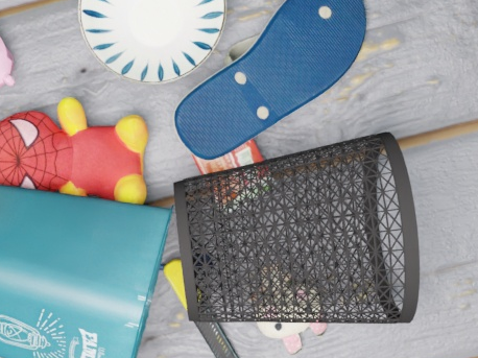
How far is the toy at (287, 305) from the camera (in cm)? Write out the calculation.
Edge pixels: (291, 274), (291, 354)
True size ≈ 9.8 cm
Size in the image = 354 - 274 = 80 px
Focal length ≈ 960 px
Depth = focal length * true size / size in the image = 960 * 9.8 / 80 = 117.6 cm
